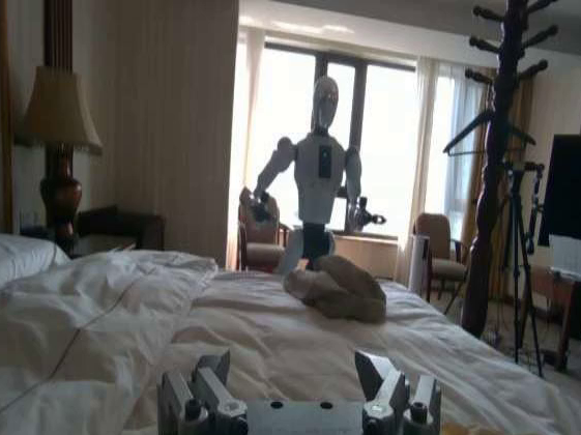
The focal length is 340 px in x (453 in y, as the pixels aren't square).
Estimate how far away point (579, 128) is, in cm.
391.0
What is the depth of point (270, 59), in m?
4.517
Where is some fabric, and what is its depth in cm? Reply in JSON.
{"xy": [342, 290], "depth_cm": 130.7}
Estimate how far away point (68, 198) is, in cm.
194.5
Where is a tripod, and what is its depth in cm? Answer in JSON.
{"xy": [517, 235], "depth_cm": 254.6}
